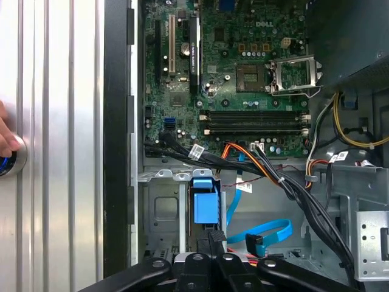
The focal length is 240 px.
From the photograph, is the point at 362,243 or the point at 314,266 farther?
the point at 314,266

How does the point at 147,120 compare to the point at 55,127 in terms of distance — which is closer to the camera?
the point at 147,120

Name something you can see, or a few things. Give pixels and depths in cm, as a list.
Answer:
- blue carrier (203, 201): 21.4 cm

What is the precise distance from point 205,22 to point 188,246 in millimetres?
316

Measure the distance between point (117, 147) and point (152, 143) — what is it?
0.428 feet

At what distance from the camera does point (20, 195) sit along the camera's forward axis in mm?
366

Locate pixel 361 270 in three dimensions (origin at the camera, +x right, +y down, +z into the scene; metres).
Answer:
(0.147, 0.106, 0.209)

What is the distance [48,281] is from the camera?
14.25 inches

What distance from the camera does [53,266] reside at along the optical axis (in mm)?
363

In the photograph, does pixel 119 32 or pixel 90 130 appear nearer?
pixel 119 32

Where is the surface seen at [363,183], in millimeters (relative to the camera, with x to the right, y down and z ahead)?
(176, 36, 247)

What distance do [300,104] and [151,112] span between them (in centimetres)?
22.0

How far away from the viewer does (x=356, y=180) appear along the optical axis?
25.7 cm

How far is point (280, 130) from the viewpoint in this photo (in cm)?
34.0

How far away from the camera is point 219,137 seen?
1.162ft

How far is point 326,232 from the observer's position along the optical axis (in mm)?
249

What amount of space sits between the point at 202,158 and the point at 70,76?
0.253 meters

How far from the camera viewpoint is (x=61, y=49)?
0.377m
